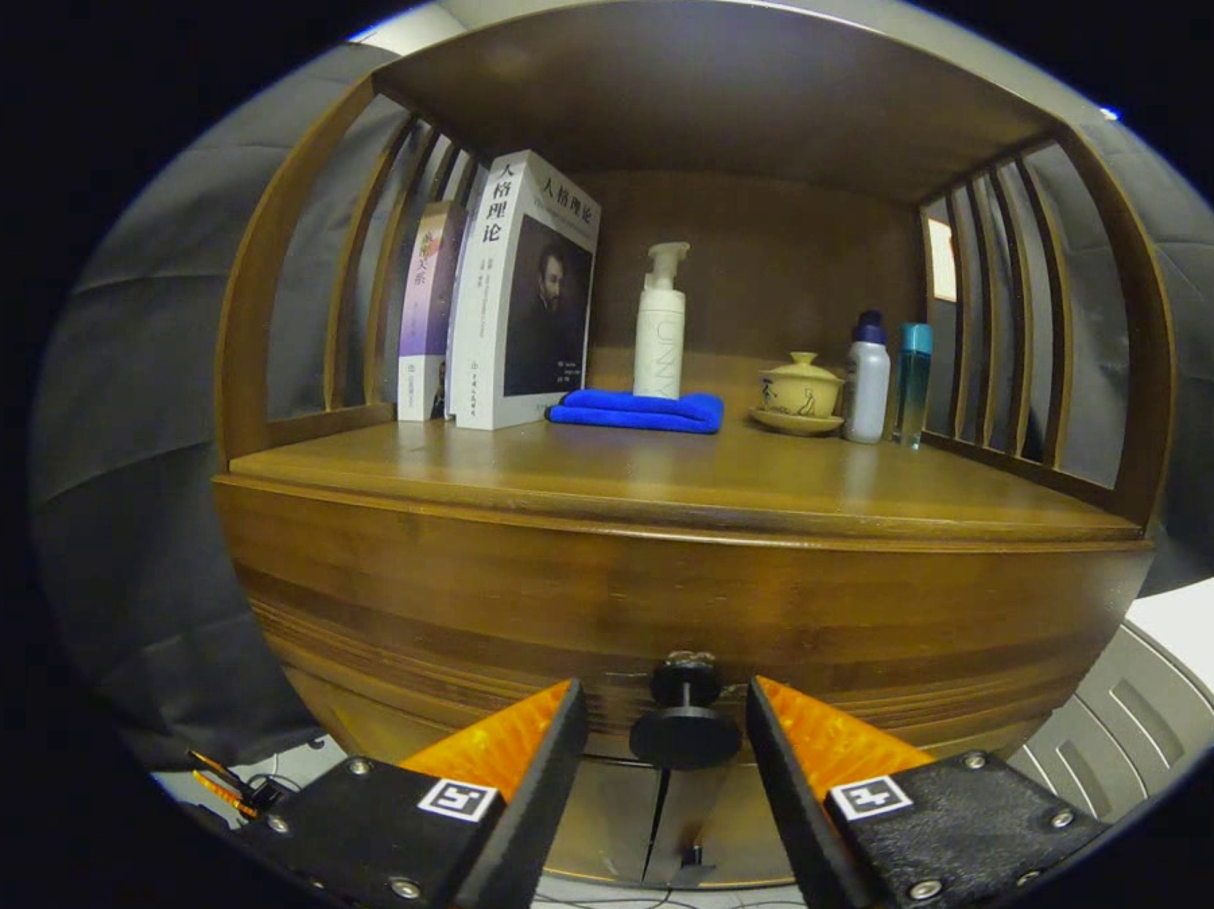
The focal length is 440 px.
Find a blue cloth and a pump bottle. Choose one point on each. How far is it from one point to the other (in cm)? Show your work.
Blue cloth: at (637, 411), depth ≈ 34.0 cm
Pump bottle: at (659, 325), depth ≈ 36.0 cm
Offset across the image ≈ 9.7 cm
Depth offset = 36.0 - 34.0 = 2.0 cm
Distance = √(offset across the image² + depth offset²) = √(9.7² + 2.0²) = 9.9 cm
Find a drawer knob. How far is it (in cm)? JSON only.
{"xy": [685, 714], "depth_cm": 11.4}
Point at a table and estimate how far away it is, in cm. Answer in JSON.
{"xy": [651, 485], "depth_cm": 17.3}
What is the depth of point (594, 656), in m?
0.16
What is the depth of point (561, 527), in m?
0.15
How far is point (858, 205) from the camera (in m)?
0.38
